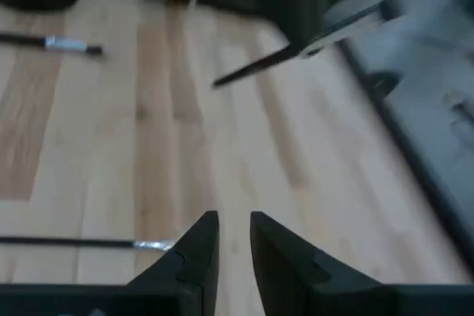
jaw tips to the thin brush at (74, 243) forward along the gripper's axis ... 11.3 centimeters.
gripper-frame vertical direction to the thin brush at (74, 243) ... Down.
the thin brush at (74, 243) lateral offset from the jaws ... Left by 11.7 centimeters.
